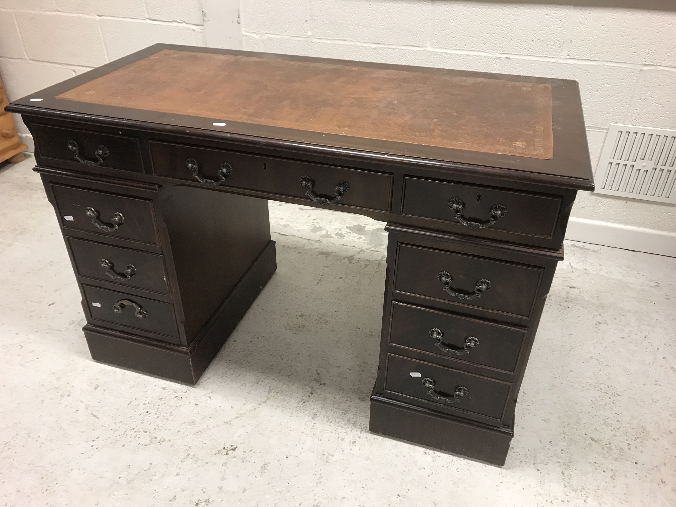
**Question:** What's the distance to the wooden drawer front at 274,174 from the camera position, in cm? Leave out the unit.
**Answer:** 142.4

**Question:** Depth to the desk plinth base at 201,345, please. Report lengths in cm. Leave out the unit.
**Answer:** 179.4

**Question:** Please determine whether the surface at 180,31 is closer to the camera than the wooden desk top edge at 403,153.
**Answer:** no

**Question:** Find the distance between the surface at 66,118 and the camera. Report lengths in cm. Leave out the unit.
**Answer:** 147.7

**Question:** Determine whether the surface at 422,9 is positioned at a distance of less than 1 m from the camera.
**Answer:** no

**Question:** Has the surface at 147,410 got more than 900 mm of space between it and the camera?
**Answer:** yes

